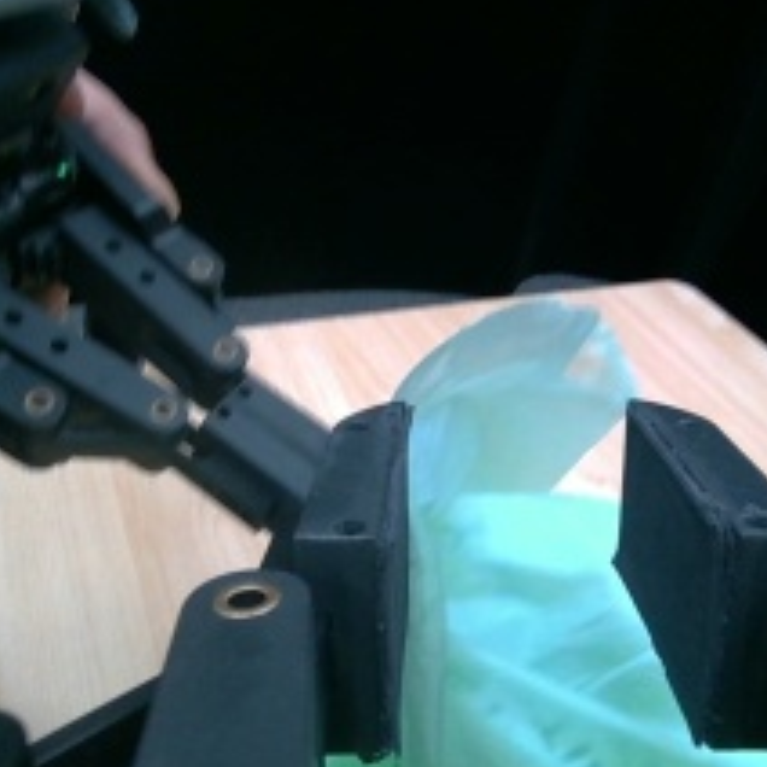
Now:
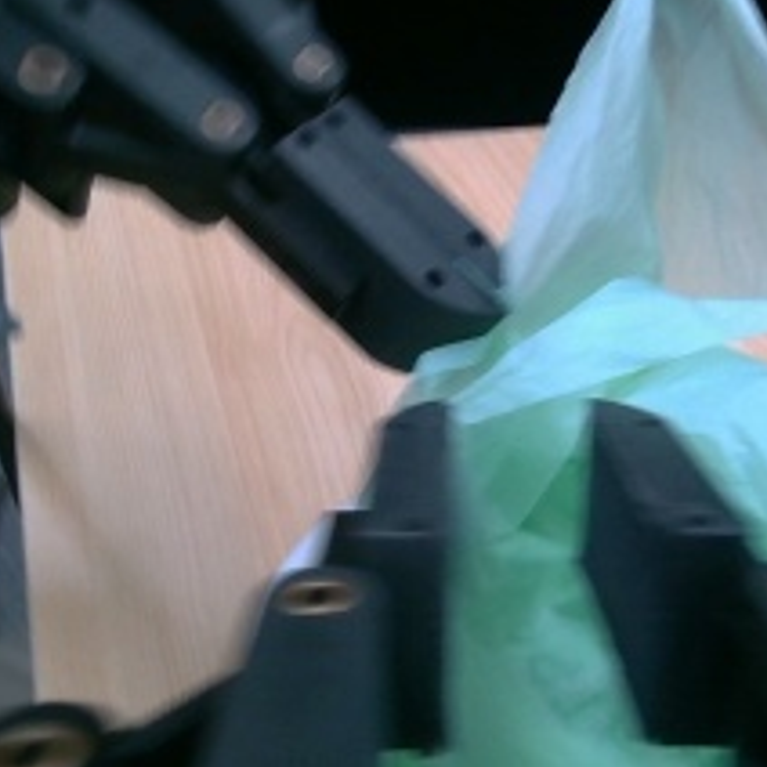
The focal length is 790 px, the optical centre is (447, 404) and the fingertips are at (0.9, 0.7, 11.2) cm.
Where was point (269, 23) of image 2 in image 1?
[194, 330]
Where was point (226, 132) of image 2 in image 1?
[168, 417]
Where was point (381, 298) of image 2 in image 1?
[285, 516]
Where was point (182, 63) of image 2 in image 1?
[132, 374]
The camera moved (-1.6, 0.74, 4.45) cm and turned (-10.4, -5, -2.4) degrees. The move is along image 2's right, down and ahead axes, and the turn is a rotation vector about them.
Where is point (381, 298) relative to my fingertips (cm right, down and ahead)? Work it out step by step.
In image 1: (285, 516)
Lens distortion: small
Corrected for the turn = (285, 516) rotated by (10.4, 5, 2.4) degrees = (355, 366)
Parallax in y = 366 − 298 = 68 px
Pixels from centre = 366 − 404 = -38 px
Depth = (focal length × move down − pixels from centre × move ahead) ÷ parallax = (790 × 0.74 − (-38) × 4.45) ÷ 68 = (584.6 − (-169.1)) ÷ 68 = 753.7 ÷ 68 = 11.1 cm
Right of the camera = (x − centre x) × depth ÷ focal length = (381 − 447) × 11.1 ÷ 790 = -0.9 cm
Down from the camera = (y − centre y) × depth ÷ focal length = (298 − 404) × 11.1 ÷ 790 = -1.5 cm
Offset = (right, down, depth) − fingertips = (-0.9, -1.5, 11.1) − (0.9, 0.7, 11.2) = (-1.8, -2.2, -0.1) cm
Between the fingers? no
